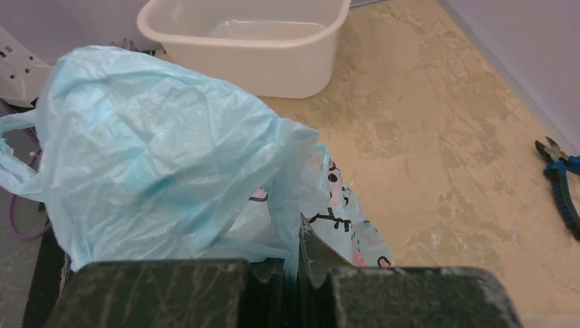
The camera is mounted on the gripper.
**Need the closer of point (286, 23) and point (370, 144) to the camera.**
point (370, 144)

**how far away is point (286, 23) from point (362, 187)
Use mm.**
426 millimeters

**Point (483, 84) — depth? Use mm.**
530 millimeters

**What's the distance to point (248, 89) from the camera position? Use mm.**
548 millimeters

**I want to know how far point (509, 225) is from the camera. Use mm.**
404 millimeters

**What distance separates point (362, 187) from the camera? Use mm.**
454 millimeters

